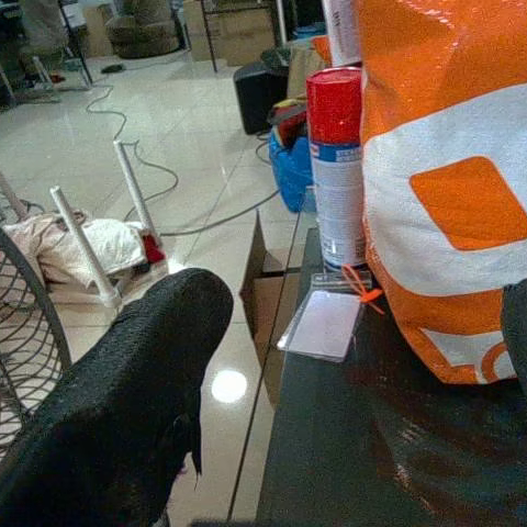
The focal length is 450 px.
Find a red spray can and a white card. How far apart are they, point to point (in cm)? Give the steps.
Red spray can: at (337, 165), depth ≈ 38.0 cm
White card: at (324, 326), depth ≈ 39.5 cm
Gap in the image plane ≈ 14.1 cm
Depth gap = 39.5 - 38.0 = 1.5 cm
Total distance = √(gap in the image plane² + depth gap²) = √(14.1² + 1.5²) = 14.2 cm
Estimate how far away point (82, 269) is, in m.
1.214
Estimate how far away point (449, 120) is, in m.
0.238
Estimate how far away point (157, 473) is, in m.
0.070
